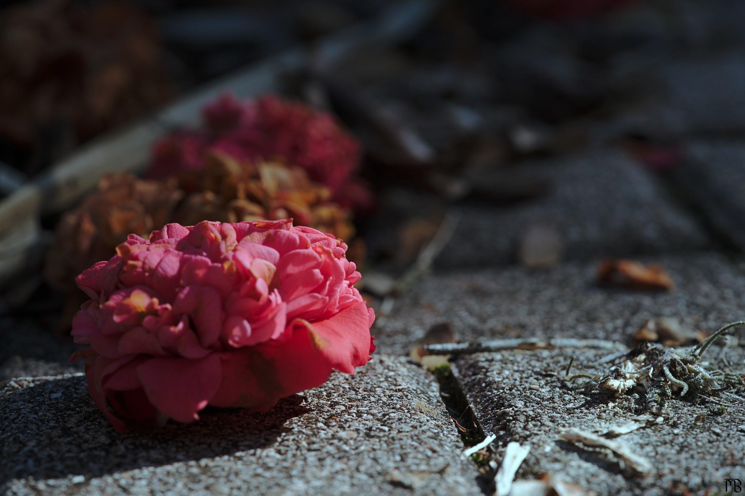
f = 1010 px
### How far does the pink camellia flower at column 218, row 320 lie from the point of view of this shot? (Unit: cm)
Its depth is about 23.5 centimeters.

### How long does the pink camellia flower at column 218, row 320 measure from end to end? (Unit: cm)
7.0 centimeters, roughly.

